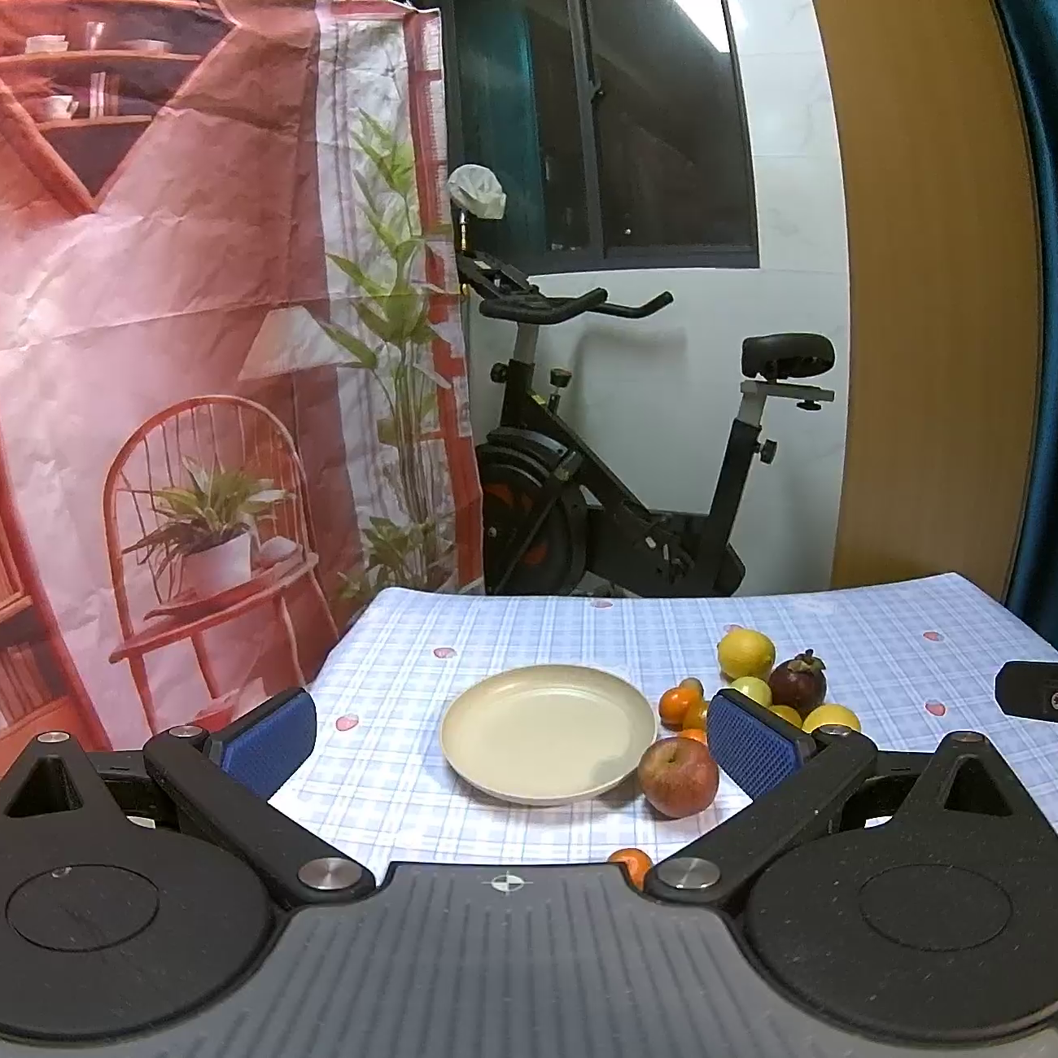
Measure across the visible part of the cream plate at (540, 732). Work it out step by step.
Real size: about 19.1 cm
Edge pixels: (439, 735), (655, 735)
Apparent size = 655 - 439 = 216 px
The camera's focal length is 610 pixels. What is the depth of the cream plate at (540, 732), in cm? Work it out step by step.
Depth = focal length * real size / apparent size = 610 * 19.1 / 216 = 53.9 cm
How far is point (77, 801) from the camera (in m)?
0.069
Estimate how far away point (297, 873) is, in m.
0.058
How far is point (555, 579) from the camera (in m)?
1.590
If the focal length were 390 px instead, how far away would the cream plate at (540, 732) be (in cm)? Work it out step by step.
Depth = focal length * real size / apparent size = 390 * 19.1 / 216 = 34.5 cm
